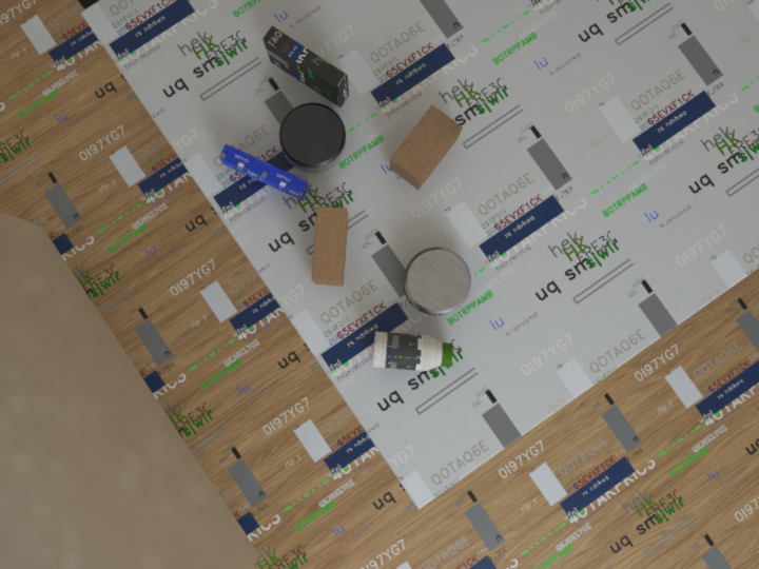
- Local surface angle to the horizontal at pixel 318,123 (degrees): 0
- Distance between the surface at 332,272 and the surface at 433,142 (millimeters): 206
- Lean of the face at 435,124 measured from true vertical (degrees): 90
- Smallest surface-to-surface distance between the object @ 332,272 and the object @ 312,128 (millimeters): 55
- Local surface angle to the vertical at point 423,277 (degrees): 90
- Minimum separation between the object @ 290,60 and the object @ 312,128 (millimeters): 14
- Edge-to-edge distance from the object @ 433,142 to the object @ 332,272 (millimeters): 83
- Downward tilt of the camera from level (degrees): 85
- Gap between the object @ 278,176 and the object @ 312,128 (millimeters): 15
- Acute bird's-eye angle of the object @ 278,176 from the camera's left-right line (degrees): 25
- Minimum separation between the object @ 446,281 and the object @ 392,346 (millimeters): 27
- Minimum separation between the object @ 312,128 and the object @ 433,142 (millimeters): 62
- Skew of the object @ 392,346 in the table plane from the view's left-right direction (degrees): 4
